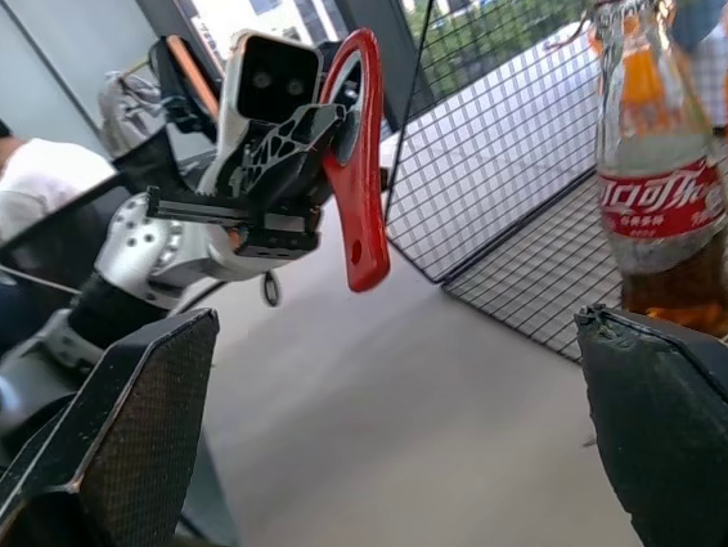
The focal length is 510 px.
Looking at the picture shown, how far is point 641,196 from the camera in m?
0.230

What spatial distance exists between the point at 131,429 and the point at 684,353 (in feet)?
0.251

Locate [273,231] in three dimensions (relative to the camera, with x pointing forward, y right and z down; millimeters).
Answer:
(232, -42, -20)

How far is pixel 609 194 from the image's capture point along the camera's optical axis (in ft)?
0.800

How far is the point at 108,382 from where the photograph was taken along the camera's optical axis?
0.218 ft

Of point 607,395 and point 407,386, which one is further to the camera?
point 407,386

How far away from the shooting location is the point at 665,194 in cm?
22.5

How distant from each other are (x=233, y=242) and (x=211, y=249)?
0.054 metres

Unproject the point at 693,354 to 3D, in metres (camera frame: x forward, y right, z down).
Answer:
(0.072, 0.046, 0.011)

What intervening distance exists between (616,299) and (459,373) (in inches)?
4.20

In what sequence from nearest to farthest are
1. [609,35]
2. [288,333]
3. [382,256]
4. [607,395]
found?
[607,395], [382,256], [609,35], [288,333]

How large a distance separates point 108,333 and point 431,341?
0.217 meters

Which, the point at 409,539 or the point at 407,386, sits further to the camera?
the point at 407,386

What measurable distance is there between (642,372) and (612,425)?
15 mm

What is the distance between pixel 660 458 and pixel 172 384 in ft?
0.240

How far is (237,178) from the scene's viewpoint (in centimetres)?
24.4

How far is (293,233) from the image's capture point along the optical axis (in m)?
0.236

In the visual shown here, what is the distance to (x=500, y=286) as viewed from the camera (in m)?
0.375

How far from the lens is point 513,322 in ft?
1.116

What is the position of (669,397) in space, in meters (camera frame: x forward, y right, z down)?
(0.071, 0.042, 0.017)

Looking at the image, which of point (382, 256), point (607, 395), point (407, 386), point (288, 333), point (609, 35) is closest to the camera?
point (607, 395)

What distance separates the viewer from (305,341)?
43.3 centimetres
